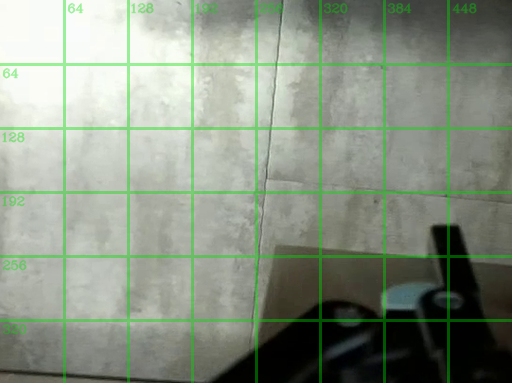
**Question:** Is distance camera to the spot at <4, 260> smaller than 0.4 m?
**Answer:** No

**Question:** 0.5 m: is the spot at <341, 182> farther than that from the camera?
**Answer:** Yes

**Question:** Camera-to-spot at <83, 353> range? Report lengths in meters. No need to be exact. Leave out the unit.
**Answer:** 1.01

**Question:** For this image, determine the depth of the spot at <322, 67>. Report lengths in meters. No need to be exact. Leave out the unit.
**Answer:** 0.94

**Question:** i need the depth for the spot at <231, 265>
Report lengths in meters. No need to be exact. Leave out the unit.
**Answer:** 0.98

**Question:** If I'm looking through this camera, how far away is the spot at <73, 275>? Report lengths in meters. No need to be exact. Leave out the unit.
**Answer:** 1.00

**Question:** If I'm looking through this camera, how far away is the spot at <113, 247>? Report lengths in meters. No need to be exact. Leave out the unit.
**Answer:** 0.99

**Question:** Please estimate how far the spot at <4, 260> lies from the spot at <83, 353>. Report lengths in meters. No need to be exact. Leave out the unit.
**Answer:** 0.16

